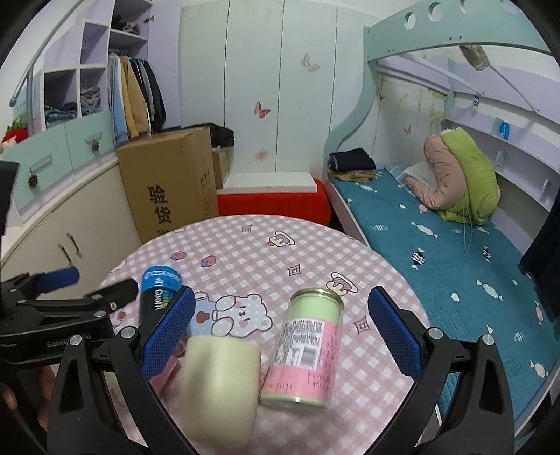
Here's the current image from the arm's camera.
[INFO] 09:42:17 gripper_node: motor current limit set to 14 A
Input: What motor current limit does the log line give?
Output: 14 A
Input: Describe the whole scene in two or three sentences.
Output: A black gripper reaches into a lived-in room where several cans stand on a patterned cloth. Behind them are a brown box, pale cupboards and hanging clothes. To the right is a sleeping area with a teal cover and a couple of pillows.
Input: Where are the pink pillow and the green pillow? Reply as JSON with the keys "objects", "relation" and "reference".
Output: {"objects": ["pink pillow", "green pillow"], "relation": "on", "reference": "bed with teal cover"}
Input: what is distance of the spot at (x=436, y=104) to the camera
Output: 130.5 centimeters
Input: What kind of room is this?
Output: A bedroom
